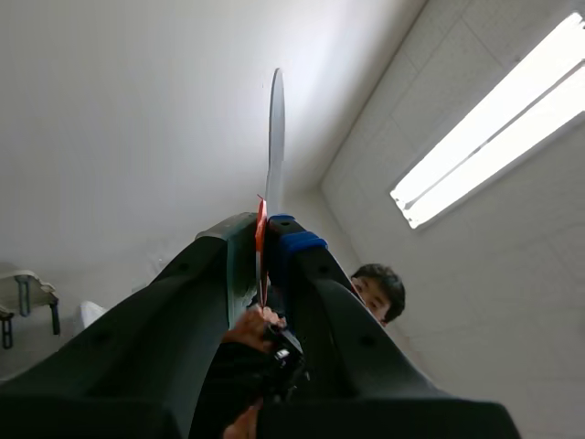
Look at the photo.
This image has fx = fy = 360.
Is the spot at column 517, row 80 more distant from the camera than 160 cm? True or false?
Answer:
false
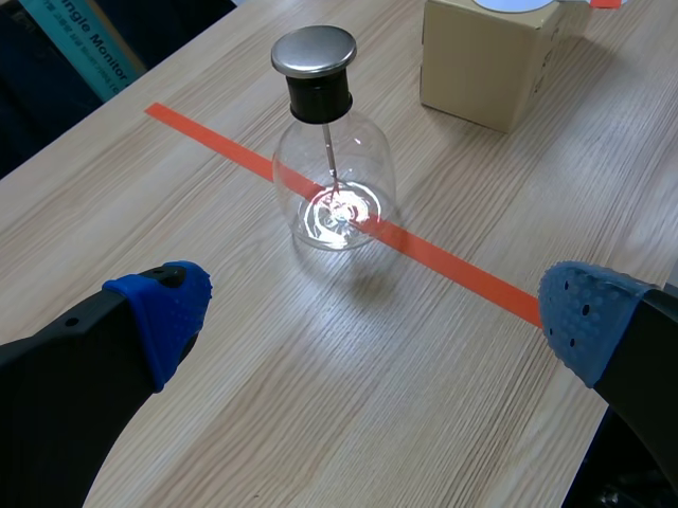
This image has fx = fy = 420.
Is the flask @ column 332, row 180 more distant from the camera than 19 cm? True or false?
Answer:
true
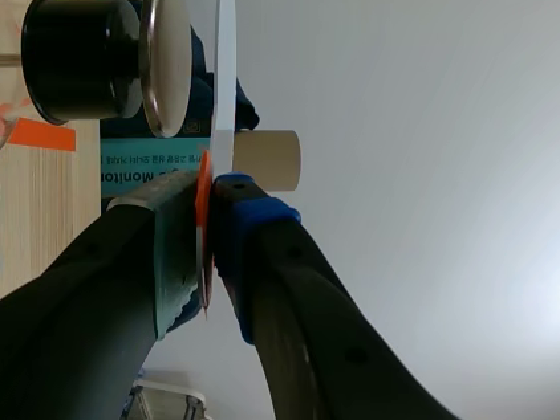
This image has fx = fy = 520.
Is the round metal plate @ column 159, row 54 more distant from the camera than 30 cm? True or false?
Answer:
false
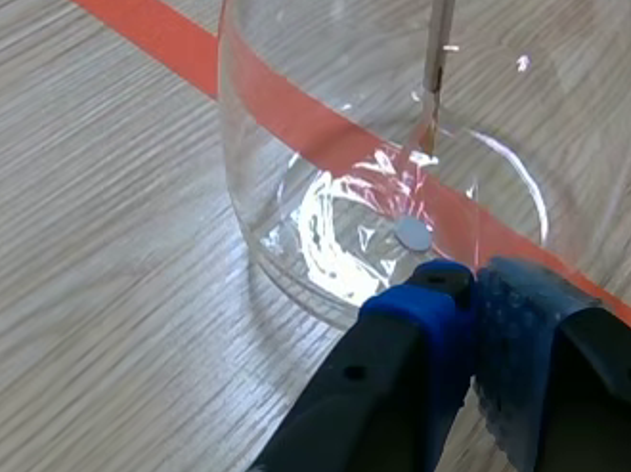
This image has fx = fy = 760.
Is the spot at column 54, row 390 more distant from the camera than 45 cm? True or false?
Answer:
false
